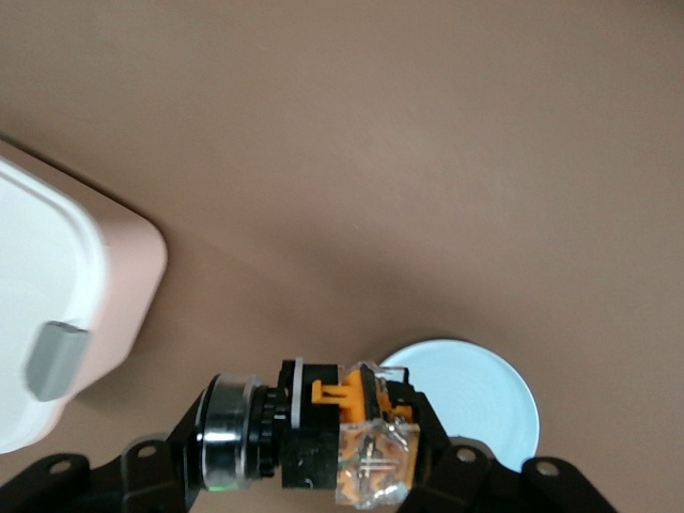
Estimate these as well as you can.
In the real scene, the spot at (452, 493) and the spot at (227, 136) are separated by 422 millimeters, point to point.
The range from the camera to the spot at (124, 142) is 458 millimeters.
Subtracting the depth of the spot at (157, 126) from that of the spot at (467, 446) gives -338 millimeters.
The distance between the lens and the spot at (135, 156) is 459 millimeters.
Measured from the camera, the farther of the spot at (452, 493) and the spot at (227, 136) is the spot at (227, 136).
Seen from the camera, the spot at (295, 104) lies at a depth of 427 millimeters.
